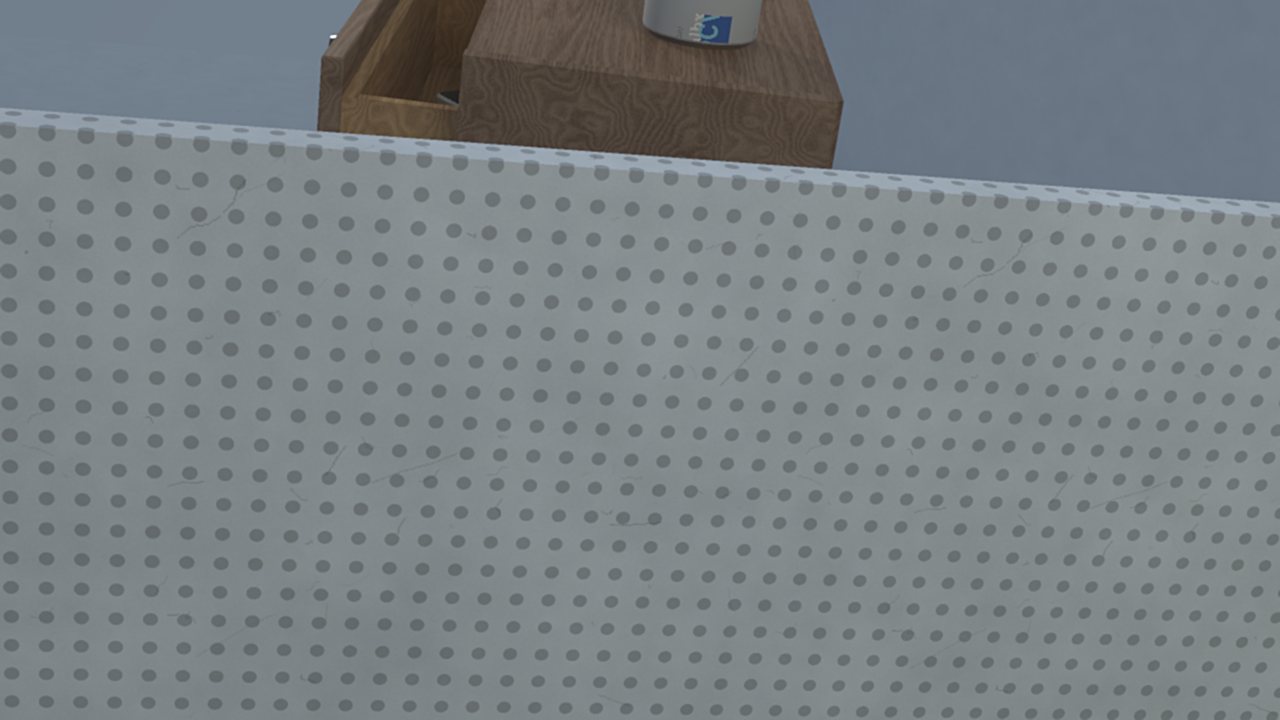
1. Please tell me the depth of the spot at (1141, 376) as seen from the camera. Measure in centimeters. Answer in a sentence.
I'd estimate 75.8 centimeters.
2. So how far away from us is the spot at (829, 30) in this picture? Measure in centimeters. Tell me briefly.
Roughly 514.3 centimeters from the viewpoint.
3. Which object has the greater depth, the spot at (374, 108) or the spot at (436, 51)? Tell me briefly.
the spot at (436, 51)
